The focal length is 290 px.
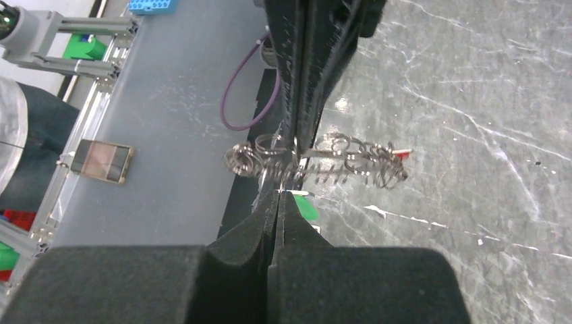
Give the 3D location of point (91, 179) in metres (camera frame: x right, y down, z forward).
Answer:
(-0.431, 0.042, 0.626)

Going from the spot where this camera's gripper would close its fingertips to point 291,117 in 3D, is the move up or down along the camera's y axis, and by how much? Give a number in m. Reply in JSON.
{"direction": "up", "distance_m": 0.042}

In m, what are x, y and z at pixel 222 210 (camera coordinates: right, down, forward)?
(-0.118, 0.085, 0.502)

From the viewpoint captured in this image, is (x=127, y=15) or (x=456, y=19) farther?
(x=127, y=15)

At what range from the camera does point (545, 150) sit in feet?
1.24

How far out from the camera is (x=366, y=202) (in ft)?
1.43

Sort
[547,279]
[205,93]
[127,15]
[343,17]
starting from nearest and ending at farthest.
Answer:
[343,17]
[547,279]
[205,93]
[127,15]

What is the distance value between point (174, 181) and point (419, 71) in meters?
0.47

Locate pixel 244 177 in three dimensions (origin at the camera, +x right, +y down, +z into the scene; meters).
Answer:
(-0.080, 0.030, 0.503)

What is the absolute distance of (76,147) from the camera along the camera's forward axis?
65.9 cm

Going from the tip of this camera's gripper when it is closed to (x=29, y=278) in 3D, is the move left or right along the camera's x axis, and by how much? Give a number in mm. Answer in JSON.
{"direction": "left", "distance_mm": 23}

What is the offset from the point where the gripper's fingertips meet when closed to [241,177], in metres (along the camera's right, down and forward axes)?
(-0.079, 0.011, 0.356)

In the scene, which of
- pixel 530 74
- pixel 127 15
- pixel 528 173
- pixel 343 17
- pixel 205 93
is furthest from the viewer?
pixel 127 15

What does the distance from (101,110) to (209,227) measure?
1.351ft

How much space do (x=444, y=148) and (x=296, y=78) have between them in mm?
350

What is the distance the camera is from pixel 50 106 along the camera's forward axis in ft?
2.86

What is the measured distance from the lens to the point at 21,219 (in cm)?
81.5

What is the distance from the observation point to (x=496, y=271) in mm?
364

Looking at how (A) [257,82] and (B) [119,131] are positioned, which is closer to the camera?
(A) [257,82]

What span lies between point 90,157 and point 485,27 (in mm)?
779

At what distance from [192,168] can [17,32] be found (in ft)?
1.92

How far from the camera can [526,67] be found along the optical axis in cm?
41.1

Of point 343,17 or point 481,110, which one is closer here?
point 343,17

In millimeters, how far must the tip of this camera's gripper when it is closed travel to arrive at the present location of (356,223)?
309

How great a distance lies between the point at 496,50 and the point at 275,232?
0.49 metres

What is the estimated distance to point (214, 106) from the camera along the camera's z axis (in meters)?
0.56

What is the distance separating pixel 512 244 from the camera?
36.5 centimetres
